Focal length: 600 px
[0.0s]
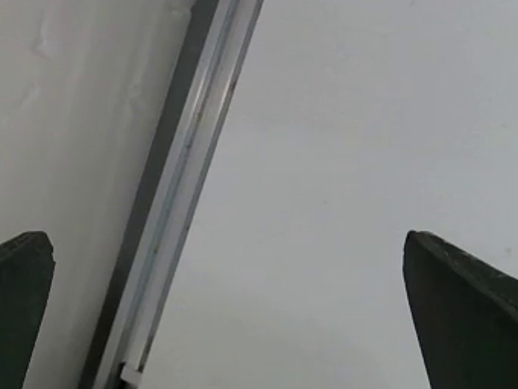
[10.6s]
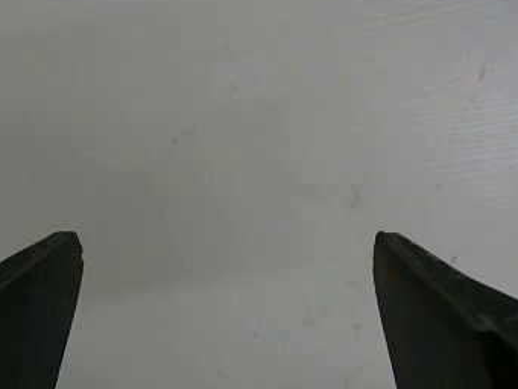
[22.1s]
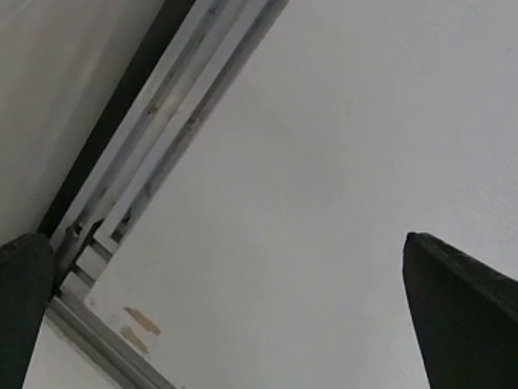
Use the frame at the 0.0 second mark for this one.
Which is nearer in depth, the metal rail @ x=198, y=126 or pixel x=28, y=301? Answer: pixel x=28, y=301
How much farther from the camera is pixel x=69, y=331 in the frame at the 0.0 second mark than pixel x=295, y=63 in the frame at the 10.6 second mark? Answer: 18.7 cm
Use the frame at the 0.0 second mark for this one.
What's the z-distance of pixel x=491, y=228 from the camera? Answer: 33.9 cm
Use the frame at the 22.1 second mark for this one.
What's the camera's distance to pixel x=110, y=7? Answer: 35.8 cm
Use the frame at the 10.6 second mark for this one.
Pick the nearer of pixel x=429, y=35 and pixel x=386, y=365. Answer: pixel x=429, y=35
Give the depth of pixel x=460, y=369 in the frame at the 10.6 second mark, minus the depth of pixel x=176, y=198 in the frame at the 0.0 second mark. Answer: -33.7 cm
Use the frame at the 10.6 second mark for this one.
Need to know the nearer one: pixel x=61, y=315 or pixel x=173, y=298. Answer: pixel x=61, y=315
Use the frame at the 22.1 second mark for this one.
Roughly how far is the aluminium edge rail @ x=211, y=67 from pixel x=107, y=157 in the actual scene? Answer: 11.0 cm
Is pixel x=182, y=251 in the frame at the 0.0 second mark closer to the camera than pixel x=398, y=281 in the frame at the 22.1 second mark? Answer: no
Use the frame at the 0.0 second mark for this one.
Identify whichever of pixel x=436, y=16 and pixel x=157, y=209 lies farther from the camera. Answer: pixel x=157, y=209
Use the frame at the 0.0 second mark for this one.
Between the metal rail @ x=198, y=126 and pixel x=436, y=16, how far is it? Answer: 17.7 cm
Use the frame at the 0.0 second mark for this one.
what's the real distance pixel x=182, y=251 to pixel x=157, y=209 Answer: 4.4 cm
